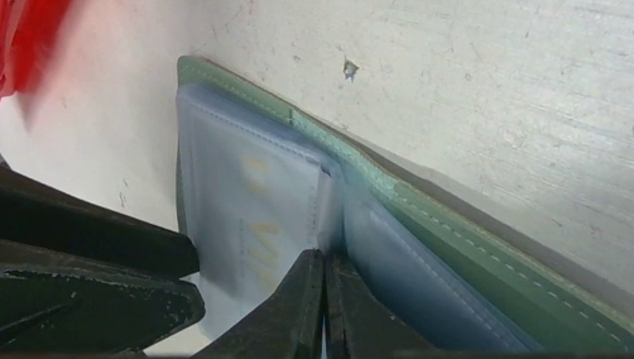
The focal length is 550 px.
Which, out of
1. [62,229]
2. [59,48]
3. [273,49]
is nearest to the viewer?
[273,49]

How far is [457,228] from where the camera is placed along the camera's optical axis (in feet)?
0.361

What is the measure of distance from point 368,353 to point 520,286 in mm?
39

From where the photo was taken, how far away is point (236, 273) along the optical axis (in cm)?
18.2

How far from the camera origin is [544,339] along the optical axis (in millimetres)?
99

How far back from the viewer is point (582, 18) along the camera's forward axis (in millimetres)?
85

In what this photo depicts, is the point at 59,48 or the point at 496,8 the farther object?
the point at 59,48

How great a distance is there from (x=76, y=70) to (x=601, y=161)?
278 millimetres

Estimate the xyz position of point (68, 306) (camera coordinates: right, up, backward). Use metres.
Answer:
(-0.070, -0.036, -0.155)

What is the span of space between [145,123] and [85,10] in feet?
0.224

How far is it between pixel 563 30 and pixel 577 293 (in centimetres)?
4.5

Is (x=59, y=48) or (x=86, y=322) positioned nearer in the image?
(x=86, y=322)

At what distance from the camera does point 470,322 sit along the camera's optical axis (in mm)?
109

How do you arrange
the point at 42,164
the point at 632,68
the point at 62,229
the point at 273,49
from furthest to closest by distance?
the point at 42,164 > the point at 62,229 > the point at 273,49 > the point at 632,68

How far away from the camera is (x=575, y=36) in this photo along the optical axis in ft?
0.283

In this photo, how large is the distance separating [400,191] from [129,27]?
155mm

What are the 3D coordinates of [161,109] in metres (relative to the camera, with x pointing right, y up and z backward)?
(-0.062, 0.028, -0.223)

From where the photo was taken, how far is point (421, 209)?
0.116 metres

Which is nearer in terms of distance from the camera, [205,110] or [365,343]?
[365,343]

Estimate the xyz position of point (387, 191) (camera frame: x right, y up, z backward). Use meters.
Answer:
(0.016, -0.003, -0.123)

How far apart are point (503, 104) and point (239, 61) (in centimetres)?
9.1

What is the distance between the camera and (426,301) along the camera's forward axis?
0.117 m

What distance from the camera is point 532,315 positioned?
0.328 feet
